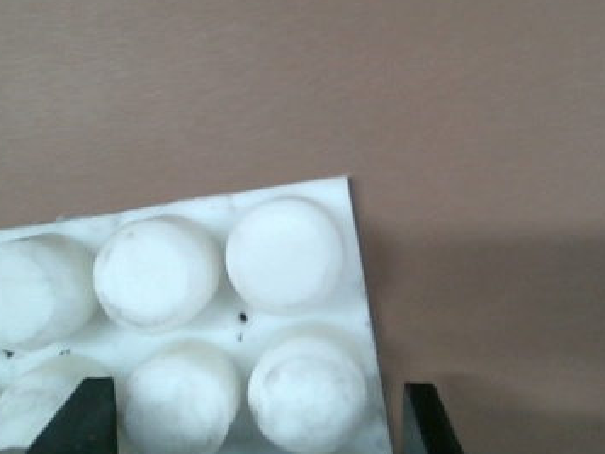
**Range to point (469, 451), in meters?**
It's roughly 0.173 meters from the lens.

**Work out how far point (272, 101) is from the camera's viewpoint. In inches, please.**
Around 6.7 inches.

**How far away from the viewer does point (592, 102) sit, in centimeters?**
16.2 centimeters or so.

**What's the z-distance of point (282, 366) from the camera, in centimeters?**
I'd say 15.2 centimeters.

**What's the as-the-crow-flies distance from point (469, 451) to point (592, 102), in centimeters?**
approx 9.4 centimeters

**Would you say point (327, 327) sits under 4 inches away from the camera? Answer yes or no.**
no

